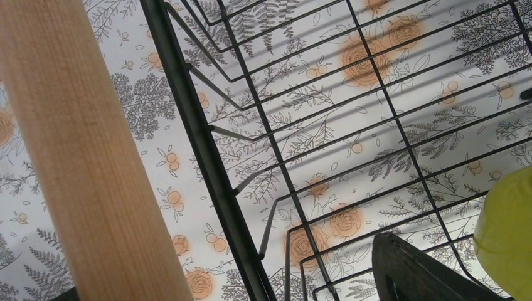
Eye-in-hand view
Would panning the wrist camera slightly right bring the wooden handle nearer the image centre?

no

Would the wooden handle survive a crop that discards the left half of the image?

no

